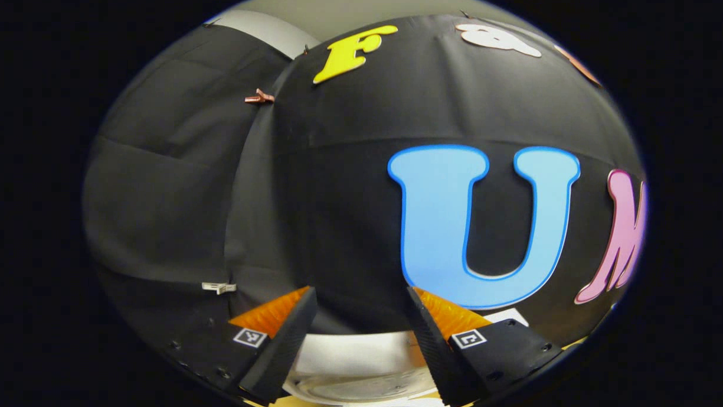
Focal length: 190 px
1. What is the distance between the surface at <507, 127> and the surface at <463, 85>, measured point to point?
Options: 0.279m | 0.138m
0.138m
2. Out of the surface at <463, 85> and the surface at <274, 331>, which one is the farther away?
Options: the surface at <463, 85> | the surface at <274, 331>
the surface at <463, 85>
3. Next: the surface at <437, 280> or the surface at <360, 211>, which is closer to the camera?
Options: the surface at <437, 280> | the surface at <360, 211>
the surface at <437, 280>
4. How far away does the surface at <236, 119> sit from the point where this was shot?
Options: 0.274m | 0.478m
0.478m
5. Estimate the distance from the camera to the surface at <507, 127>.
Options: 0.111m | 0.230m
0.230m
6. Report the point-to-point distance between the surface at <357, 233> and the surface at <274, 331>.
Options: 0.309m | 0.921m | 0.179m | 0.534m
0.309m
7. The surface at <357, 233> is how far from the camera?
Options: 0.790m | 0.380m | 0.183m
0.380m
